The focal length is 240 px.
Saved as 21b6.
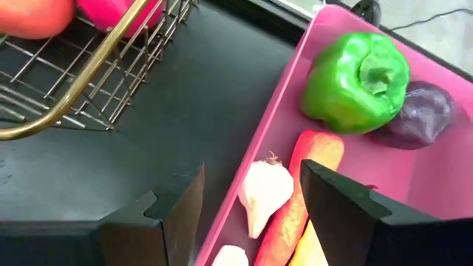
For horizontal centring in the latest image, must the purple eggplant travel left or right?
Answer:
Left.
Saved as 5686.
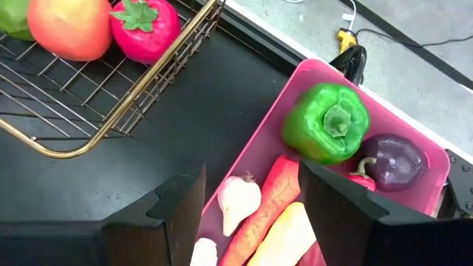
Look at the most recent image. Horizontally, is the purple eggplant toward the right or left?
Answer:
Right.
